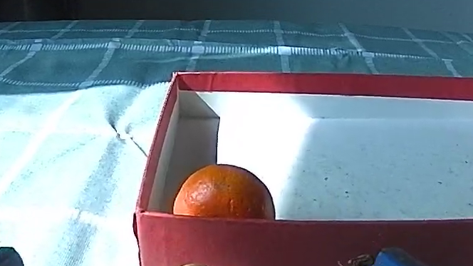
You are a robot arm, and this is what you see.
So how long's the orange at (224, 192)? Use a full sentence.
From one end to the other, the orange at (224, 192) is roughly 4.0 cm.

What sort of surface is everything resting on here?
Everything rests on a pale blue-green cloth with a pattern of white lines.

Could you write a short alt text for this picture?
An orange sits in the corner of an open red box with a white interior, lit by bright light.

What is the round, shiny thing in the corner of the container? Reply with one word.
Orange

